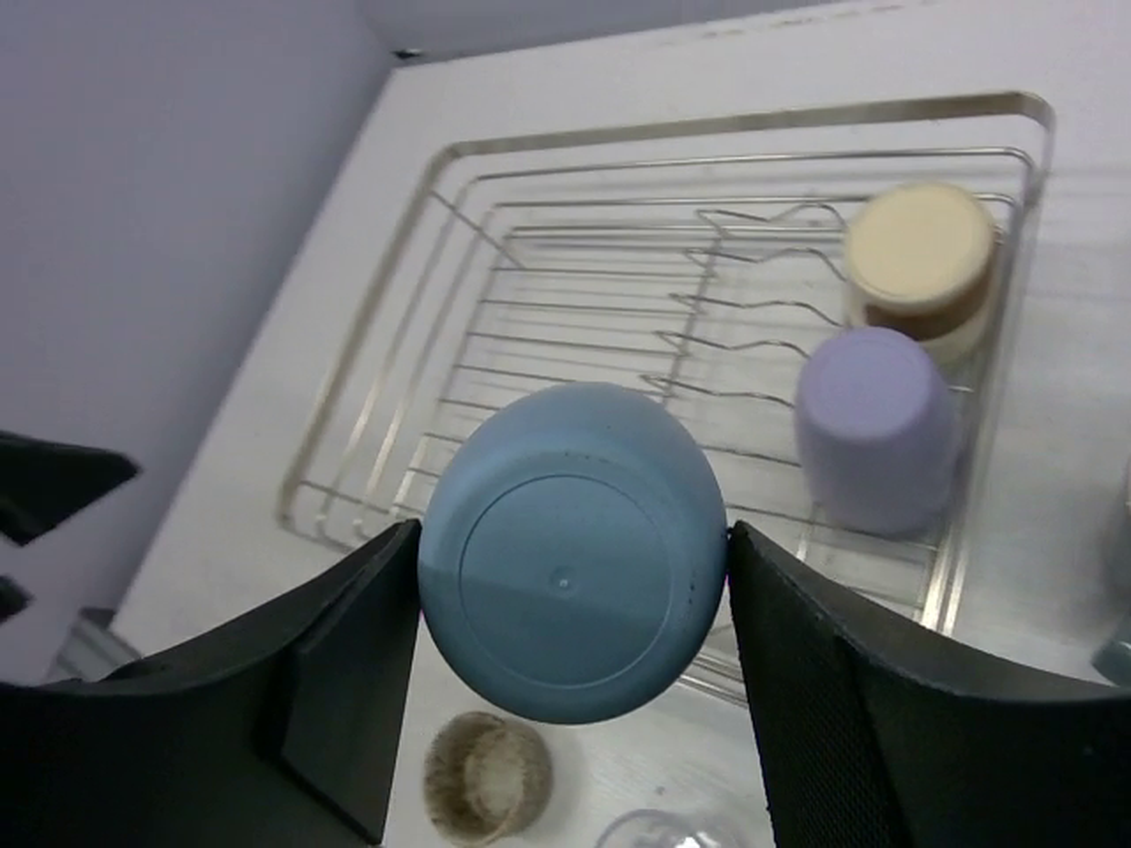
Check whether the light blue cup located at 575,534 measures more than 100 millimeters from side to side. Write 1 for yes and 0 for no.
0
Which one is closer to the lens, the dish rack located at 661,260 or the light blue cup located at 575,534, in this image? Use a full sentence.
Of the dish rack located at 661,260 and the light blue cup located at 575,534, nearest the camera position is the light blue cup.
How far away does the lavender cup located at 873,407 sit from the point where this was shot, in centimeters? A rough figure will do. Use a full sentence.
In camera coordinates, the lavender cup located at 873,407 has a depth of 28 centimeters.
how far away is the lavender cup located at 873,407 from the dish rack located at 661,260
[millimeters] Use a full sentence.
The estimated distance from the lavender cup located at 873,407 to the dish rack located at 661,260 is 282 millimeters.
